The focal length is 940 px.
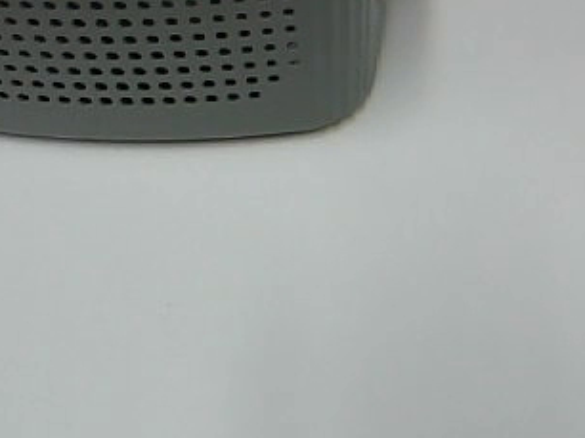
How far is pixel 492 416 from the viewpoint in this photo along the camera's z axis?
384mm

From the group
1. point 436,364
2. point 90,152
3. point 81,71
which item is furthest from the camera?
point 90,152

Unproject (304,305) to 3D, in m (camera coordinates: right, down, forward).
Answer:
(0.006, 0.038, 0.423)

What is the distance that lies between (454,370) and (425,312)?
30 millimetres

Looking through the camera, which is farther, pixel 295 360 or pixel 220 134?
pixel 220 134

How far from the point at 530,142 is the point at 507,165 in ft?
0.065

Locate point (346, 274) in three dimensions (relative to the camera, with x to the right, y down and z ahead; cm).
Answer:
(2.5, 2.5, 43.1)

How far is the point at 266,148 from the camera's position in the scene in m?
0.480

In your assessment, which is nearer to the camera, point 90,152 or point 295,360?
point 295,360

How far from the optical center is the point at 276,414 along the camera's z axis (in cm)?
39.3

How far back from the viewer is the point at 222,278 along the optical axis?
43.5 cm

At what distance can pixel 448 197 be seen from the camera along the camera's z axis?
45.2 centimetres

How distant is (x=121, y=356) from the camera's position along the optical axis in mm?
415

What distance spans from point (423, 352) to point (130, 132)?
184mm

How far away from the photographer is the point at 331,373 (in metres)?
0.401

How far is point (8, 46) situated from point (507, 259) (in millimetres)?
246

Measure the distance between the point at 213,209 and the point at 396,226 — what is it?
3.52 inches

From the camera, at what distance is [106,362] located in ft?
1.358

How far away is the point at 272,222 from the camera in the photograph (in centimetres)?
45.2

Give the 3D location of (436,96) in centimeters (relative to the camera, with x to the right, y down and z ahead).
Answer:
(7.6, -6.5, 49.4)

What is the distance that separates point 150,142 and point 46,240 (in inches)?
2.88

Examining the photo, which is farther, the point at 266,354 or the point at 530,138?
the point at 530,138

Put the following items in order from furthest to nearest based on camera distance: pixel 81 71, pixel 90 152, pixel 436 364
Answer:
pixel 90 152
pixel 81 71
pixel 436 364
